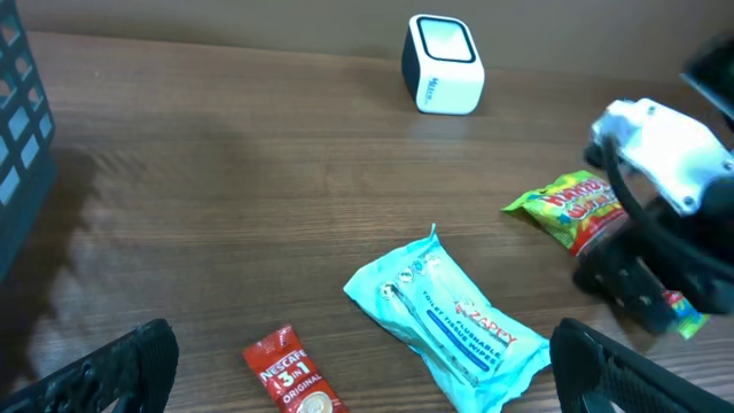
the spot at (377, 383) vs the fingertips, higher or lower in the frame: Lower.
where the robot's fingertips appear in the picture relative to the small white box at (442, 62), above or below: Below.
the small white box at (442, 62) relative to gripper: Right 9.2 cm / up 3.1 cm / forward 42.6 cm.
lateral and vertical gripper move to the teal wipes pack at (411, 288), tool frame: Right 3.0 cm / down 8.8 cm.
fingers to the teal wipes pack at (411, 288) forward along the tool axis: 13.1 cm.
